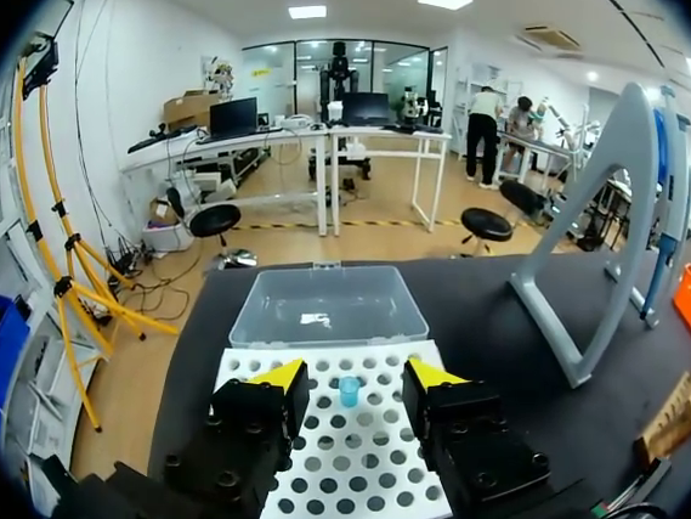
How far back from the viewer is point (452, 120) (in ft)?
12.865

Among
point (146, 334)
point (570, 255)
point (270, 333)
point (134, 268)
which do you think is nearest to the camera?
point (270, 333)

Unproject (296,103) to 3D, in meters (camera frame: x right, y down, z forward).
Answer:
(-1.051, -3.297, 4.696)

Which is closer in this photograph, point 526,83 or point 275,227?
point 275,227

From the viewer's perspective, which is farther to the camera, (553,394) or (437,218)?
(437,218)

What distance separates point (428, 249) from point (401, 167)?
1.993 meters

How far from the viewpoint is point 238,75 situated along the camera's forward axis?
12.564 feet

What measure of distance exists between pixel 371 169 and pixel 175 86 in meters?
2.738

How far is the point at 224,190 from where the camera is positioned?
2.307 meters

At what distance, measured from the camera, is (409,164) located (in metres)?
3.413

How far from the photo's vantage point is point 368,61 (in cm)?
422.3

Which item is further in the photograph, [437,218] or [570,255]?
[437,218]

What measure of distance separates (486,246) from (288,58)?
5183 millimetres

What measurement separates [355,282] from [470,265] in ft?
0.559

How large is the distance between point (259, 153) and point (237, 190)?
3.499 feet

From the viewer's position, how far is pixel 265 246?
5.762ft

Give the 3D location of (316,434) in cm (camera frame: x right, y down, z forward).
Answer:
(-1.4, 8.1, 10.0)

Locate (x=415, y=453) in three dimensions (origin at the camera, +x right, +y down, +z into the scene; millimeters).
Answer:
(32, 90, 92)

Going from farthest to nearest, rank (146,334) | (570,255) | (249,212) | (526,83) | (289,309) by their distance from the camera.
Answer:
(526,83) → (249,212) → (146,334) → (570,255) → (289,309)

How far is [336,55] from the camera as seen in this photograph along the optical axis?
2.222 m

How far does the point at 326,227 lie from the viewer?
1819 millimetres

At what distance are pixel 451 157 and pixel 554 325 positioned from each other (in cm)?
447.4

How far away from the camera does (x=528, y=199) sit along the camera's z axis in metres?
1.131
